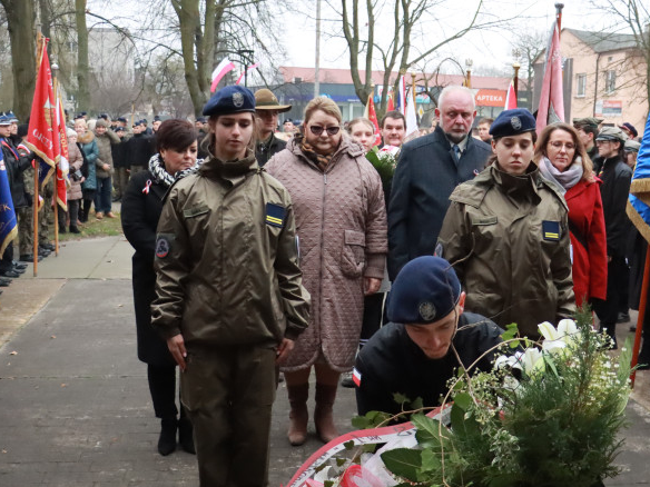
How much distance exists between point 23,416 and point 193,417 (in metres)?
2.73

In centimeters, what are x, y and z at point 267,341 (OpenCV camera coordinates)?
(-27, 46, 432)

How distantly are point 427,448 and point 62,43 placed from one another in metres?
33.2

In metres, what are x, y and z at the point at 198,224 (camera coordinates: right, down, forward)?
(-0.57, -0.09, 4.20)

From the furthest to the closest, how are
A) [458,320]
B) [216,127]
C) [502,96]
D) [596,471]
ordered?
1. [502,96]
2. [216,127]
3. [458,320]
4. [596,471]

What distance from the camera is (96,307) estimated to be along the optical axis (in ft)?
35.7

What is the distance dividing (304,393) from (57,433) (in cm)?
170

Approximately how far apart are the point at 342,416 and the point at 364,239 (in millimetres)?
1474

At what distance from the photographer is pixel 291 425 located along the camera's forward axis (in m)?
6.14

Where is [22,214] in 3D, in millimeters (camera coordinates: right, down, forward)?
(-4477, -427, 14043)

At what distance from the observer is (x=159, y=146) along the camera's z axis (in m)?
5.42

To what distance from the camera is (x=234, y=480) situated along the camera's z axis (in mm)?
4468

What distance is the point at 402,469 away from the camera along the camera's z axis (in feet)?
6.35

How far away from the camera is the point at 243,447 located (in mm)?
4396

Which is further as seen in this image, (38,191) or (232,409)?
(38,191)

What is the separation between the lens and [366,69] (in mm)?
30123

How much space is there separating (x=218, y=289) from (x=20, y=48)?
41.2ft

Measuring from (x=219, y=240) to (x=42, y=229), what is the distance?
12.5m

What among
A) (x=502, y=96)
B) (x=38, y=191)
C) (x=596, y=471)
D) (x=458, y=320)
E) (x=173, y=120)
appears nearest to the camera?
(x=596, y=471)

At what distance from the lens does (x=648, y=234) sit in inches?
279

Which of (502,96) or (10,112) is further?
(502,96)

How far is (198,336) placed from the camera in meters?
4.22

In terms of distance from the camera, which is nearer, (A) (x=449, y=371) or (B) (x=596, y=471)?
(B) (x=596, y=471)
